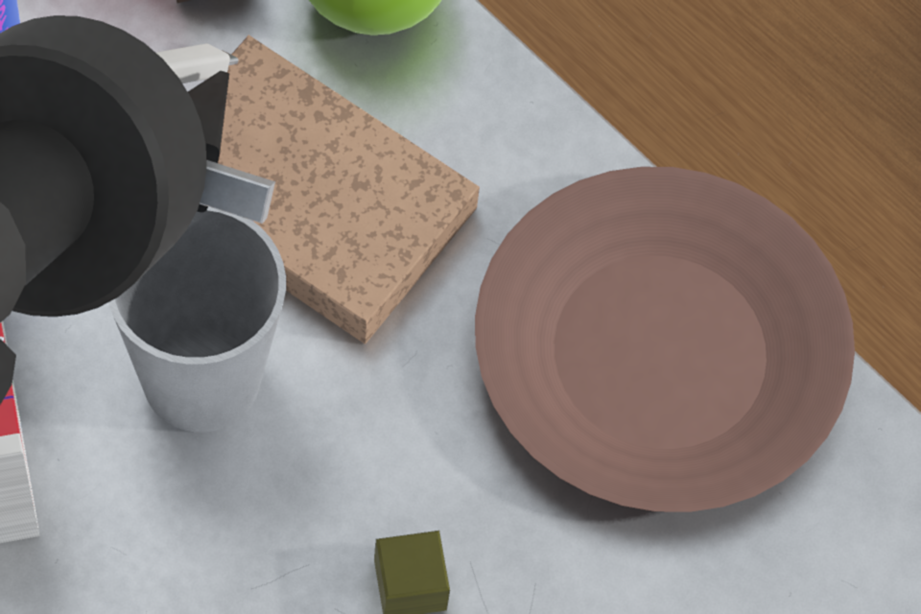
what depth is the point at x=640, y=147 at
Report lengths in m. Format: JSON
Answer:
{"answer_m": 2.45}
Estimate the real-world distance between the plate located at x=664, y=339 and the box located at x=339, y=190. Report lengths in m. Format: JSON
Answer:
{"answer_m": 0.16}
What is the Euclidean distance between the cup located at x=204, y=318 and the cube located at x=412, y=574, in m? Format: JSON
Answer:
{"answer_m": 0.16}
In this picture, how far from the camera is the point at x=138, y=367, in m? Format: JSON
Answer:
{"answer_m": 1.24}
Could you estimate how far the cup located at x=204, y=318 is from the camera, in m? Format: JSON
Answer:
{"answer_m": 1.30}
